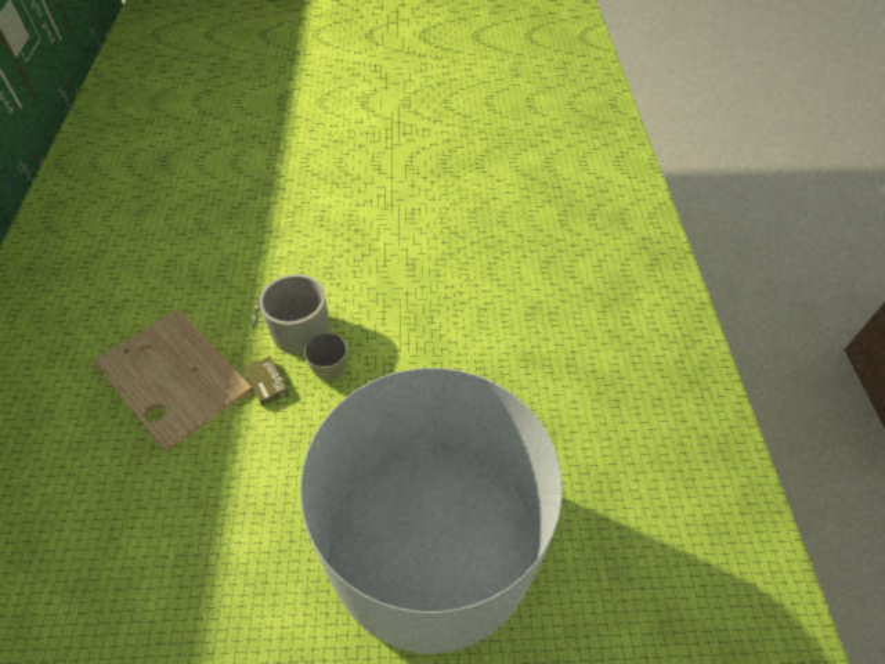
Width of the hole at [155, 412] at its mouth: 27 mm
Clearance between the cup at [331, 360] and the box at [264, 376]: 38 mm
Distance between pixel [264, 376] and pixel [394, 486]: 229 mm
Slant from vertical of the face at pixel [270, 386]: 89 deg
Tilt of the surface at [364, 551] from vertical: 90 deg
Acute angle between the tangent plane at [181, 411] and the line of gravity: 90 deg
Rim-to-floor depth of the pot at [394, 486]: 168 mm
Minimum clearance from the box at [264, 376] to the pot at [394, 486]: 155 mm
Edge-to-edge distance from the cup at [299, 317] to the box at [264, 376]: 20 mm
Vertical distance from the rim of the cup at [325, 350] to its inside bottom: 43 mm
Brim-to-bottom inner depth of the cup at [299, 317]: 68 mm
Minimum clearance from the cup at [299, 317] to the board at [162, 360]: 63 mm
